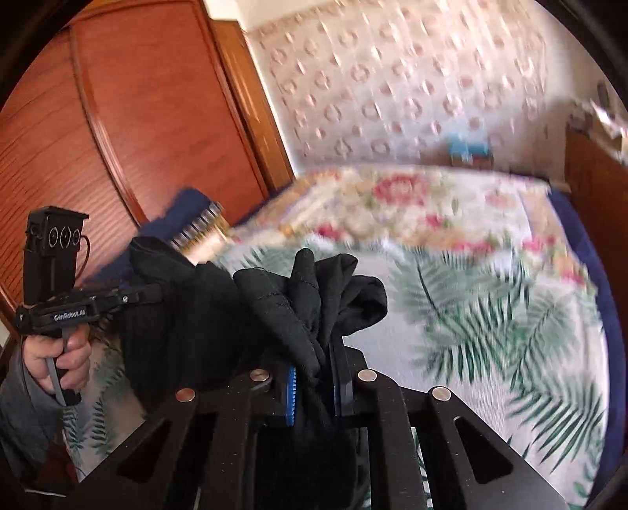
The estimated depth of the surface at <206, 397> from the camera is 7.2 cm.
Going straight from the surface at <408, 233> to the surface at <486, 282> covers 54.8 cm.
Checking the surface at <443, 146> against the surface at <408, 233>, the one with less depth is the surface at <408, 233>.
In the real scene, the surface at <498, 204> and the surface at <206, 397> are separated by 104.4 cm, point to point.
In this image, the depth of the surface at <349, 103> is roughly 155.9 cm.
